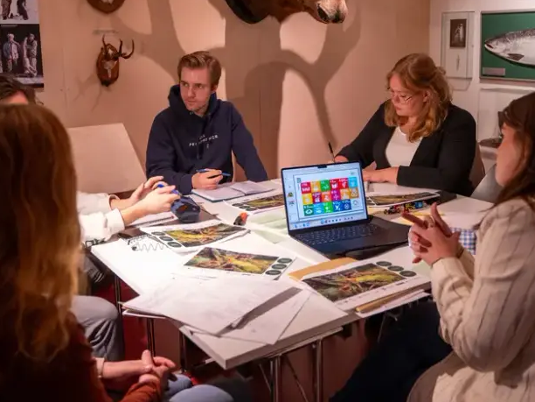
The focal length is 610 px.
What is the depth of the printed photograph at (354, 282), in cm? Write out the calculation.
Endpoints: (303, 280), (405, 277)
True size: about 27.4 cm
Size in pixels = sqrt((405 - 303)^2 + (280 - 277)^2) = 102 px
Depth = focal length * true size / size in pixels = 610 * 27.4 / 102 = 163.9 cm
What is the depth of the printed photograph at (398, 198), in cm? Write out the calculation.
Endpoints: (366, 202), (439, 196)
True size: about 29.7 cm
Size in pixels = sqrt((439 - 366)^2 + (202 - 196)^2) = 73 px
Depth = focal length * true size / size in pixels = 610 * 29.7 / 73 = 248.2 cm
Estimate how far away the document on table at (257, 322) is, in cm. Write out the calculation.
Endpoints: (230, 338), (308, 291)
True size: about 21.5 cm
Size in pixels = sqrt((308 - 230)^2 + (338 - 291)^2) = 91 px
Depth = focal length * true size / size in pixels = 610 * 21.5 / 91 = 144.1 cm
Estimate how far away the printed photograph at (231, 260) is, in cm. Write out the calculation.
Endpoints: (184, 265), (278, 257)
True size: about 27.6 cm
Size in pixels = sqrt((278 - 184)^2 + (265 - 257)^2) = 94 px
Depth = focal length * true size / size in pixels = 610 * 27.6 / 94 = 179.1 cm
